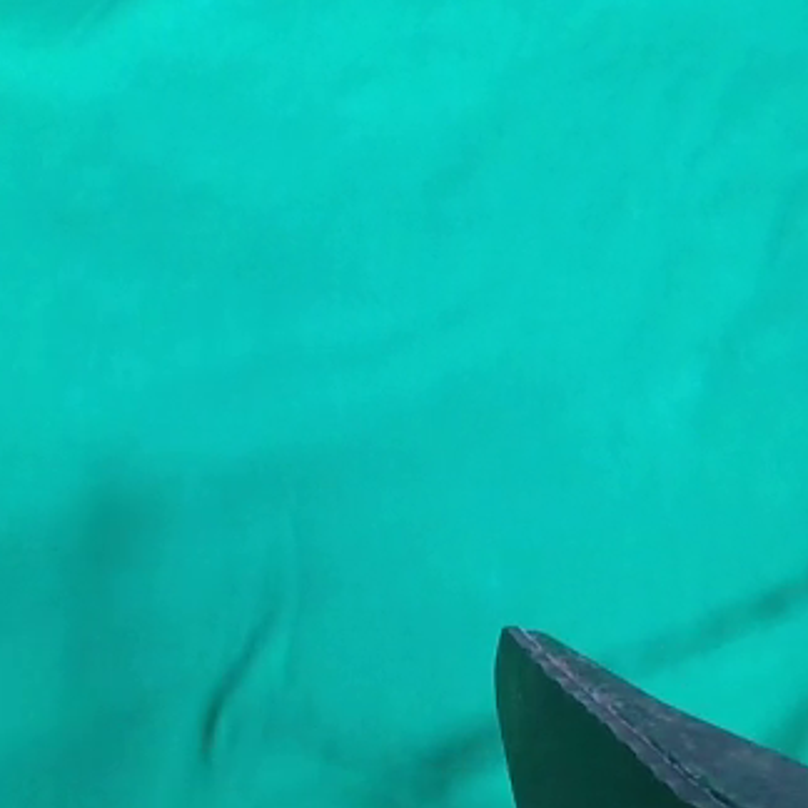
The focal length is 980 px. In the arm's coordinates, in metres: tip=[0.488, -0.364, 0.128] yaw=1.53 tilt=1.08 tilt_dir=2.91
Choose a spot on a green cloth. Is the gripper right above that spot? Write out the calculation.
Green cloth: pixel (225, 322)
Going straight down, the gripper lands at: (112, 669)
Gap right in the image ≈ 0.028 m
Gap up in the image ≈ 0.093 m
Image right, in the arm's axes = (cos(yaw), sin(yaw)) = (cos(1.53), sin(1.53)) = (0.041, 0.999)
Image up, in the arm's axes = (-sin(yaw), cos(yaw)) = (-0.999, 0.041)
Move = gap right × image right + gap up × image up = 0.028 × (0.041, 0.999) + 0.093 × (-0.999, 0.041) = (-0.092, 0.032) m
New position = tip + move = (0.488, -0.364) + (-0.092, 0.032) = (0.396, -0.332) m
Length of the move = √((-0.092)² + 0.032²) = 0.097 m
Lined up (within 0.02 m)? 0.097 ≥ 0.02, so no
